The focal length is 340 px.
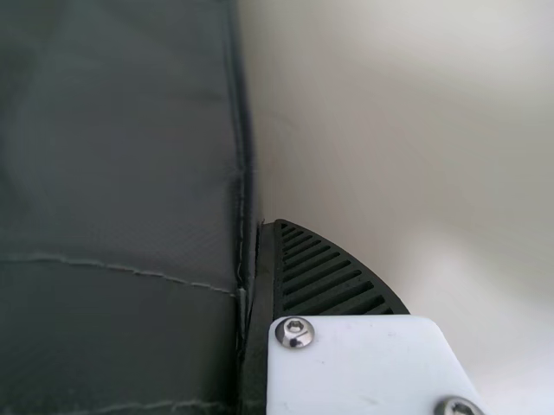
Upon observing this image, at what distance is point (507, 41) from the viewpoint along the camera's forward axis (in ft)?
0.47

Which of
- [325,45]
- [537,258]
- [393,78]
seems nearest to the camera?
[537,258]

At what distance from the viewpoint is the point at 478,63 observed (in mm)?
148

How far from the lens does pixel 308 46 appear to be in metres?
0.21

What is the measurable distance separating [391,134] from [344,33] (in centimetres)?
7.2

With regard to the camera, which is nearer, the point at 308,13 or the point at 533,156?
the point at 533,156

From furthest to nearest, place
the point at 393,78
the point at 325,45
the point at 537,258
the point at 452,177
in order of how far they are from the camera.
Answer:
1. the point at 325,45
2. the point at 393,78
3. the point at 452,177
4. the point at 537,258

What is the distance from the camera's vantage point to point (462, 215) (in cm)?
14.1

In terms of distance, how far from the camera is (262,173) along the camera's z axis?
0.21m

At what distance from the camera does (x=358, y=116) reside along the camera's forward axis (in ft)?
0.59

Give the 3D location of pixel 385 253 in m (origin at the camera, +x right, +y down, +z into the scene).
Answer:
(0.050, 0.022, 0.158)

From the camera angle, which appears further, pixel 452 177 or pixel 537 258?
pixel 452 177

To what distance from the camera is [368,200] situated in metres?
0.17

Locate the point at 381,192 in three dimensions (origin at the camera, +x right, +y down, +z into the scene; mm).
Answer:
(50, -7, 164)

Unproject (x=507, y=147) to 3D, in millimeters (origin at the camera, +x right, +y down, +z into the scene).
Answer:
(93, -24, 136)

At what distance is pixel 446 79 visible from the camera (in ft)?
0.51

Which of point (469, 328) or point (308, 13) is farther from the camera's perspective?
point (308, 13)

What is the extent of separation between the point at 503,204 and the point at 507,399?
0.237ft

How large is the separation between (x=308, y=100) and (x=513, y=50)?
0.10 m

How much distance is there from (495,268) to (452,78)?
86mm

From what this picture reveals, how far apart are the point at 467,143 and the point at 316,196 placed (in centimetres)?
7.6

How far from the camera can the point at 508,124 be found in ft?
0.45

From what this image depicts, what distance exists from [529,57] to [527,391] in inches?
5.04
